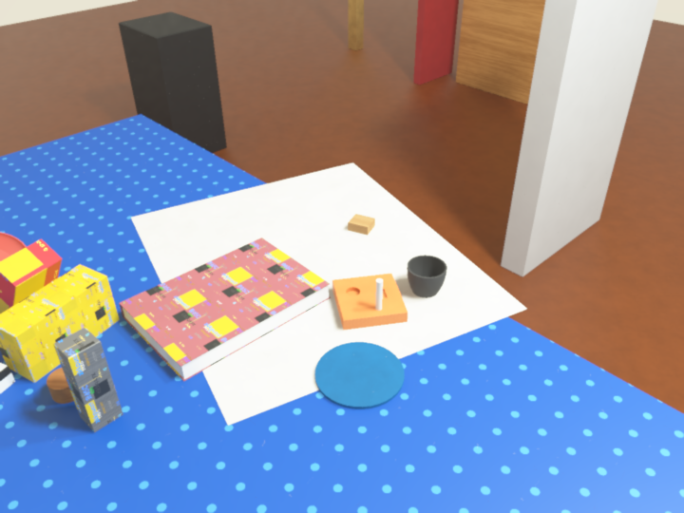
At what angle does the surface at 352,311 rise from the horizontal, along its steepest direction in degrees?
0
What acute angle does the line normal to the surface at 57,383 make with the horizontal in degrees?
90
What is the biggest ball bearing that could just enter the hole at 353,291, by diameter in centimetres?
1.9
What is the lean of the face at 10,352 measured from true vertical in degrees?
0
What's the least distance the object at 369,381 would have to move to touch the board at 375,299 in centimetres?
2.6
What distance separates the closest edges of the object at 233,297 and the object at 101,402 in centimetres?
7.2
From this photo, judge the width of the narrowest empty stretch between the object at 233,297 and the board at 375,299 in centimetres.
0.5
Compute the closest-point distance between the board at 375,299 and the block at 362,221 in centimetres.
11.9
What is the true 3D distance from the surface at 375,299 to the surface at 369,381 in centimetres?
12.9
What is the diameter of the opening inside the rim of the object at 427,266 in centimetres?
4.7
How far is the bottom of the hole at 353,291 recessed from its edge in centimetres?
0.6
